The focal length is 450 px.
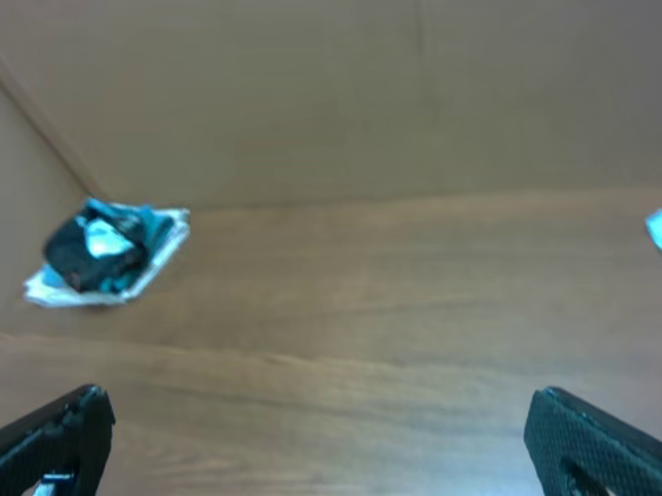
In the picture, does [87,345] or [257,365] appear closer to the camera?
[257,365]

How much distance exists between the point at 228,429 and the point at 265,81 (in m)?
0.567

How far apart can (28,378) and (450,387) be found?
2.418ft

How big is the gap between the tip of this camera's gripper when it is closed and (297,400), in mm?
552

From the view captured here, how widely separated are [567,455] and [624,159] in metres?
0.786

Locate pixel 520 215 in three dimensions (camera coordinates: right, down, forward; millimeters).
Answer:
(319, -55, 761)

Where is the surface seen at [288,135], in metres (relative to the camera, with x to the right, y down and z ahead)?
(-0.080, -0.212, 0.843)

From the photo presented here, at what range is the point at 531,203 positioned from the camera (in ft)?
2.538

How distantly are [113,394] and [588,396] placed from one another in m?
0.677

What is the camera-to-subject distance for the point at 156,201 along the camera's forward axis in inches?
42.38

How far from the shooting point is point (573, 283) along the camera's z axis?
636 millimetres

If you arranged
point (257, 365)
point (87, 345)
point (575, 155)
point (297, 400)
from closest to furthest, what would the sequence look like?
point (297, 400) → point (257, 365) → point (575, 155) → point (87, 345)

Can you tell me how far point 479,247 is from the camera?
0.734 m

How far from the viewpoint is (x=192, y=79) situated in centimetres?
81.0

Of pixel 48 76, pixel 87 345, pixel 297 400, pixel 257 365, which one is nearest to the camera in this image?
pixel 297 400

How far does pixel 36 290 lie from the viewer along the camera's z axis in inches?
35.97

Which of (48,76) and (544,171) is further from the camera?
(48,76)

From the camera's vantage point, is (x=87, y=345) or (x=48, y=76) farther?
(x=48, y=76)

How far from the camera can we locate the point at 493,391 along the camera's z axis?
55.3 centimetres

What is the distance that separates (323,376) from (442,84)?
1.585 feet

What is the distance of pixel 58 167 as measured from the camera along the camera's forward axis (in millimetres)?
1094

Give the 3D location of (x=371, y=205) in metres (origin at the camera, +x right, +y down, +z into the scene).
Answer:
(0.080, -0.083, 0.891)

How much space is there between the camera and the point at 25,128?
1018 millimetres

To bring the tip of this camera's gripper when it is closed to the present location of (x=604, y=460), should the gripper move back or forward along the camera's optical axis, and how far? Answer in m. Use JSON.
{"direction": "back", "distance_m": 0.023}

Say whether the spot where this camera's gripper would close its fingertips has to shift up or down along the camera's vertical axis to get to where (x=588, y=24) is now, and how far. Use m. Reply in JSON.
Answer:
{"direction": "up", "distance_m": 0.335}

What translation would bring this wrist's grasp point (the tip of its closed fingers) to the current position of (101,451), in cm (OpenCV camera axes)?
(-4.5, 0.8, -0.4)

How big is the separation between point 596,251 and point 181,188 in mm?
827
